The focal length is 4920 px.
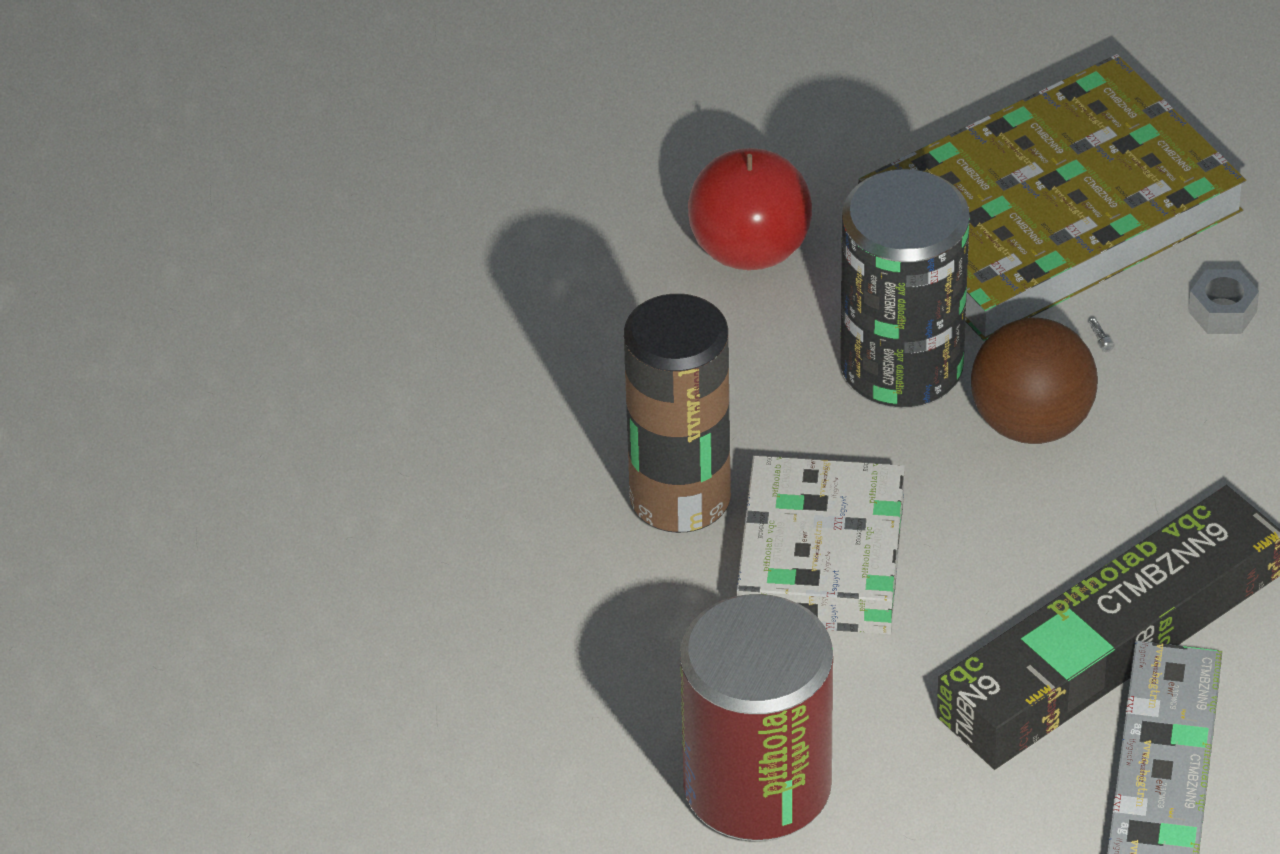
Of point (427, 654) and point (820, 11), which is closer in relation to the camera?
point (427, 654)

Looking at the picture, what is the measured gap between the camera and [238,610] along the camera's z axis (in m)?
2.542

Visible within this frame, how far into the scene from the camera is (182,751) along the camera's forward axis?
2.482 metres

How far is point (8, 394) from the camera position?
104.17 inches

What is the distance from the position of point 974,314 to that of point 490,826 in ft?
1.377

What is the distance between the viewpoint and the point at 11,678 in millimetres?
2516

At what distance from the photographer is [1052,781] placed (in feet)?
8.060

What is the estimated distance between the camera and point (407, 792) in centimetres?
246.1

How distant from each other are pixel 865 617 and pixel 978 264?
0.246 meters

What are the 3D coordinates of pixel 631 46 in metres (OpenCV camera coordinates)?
(-0.005, -0.218, 2.814)

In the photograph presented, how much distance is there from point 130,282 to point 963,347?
0.460 m

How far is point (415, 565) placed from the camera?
2.560m

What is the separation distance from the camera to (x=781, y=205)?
8.704 feet

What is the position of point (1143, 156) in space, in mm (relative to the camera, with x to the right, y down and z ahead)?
(277, -149, 2711)

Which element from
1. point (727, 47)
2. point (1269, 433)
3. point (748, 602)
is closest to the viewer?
point (748, 602)

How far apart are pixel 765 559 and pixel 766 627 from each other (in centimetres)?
13.8

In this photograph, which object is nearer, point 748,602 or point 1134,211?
point 748,602
